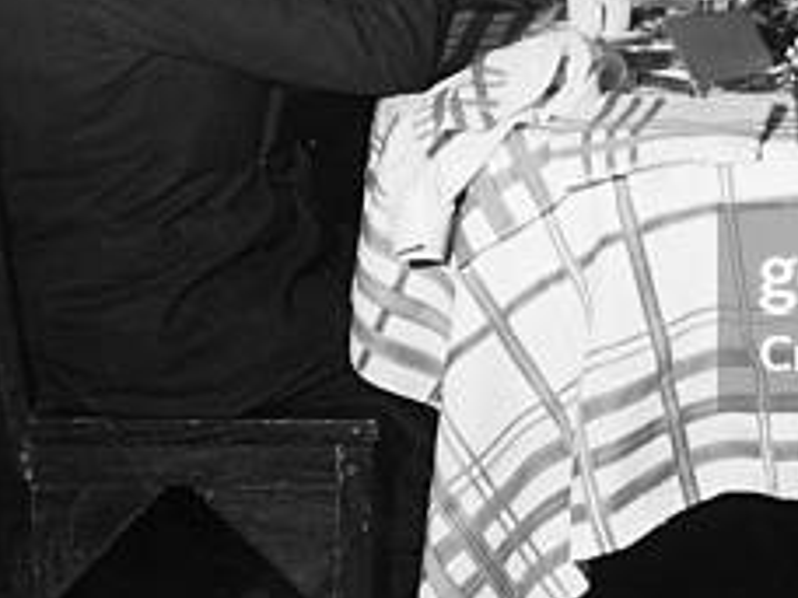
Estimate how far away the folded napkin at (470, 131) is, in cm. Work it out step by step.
Edge pixels: (570, 24), (364, 233)
Physical size: about 31.8 cm
Size in the image = sqrt((570 - 364)^2 + (233 - 24)^2) = 293 px
Focal length: about 2490 px
Depth = focal length * physical size / size in the image = 2490 * 31.8 / 293 = 270.2 cm
